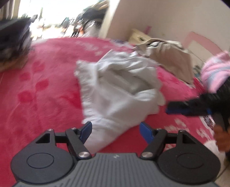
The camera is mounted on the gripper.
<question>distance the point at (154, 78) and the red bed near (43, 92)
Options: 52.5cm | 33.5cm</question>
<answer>33.5cm</answer>
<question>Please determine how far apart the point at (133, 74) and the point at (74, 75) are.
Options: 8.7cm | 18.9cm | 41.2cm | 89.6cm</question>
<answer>18.9cm</answer>
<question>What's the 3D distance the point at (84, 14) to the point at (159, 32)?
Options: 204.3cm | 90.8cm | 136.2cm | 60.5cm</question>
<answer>136.2cm</answer>
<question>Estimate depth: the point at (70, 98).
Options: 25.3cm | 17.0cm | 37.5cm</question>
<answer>25.3cm</answer>
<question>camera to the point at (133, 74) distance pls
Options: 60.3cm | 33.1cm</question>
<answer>33.1cm</answer>
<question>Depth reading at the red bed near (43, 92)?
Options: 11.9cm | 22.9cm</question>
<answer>22.9cm</answer>
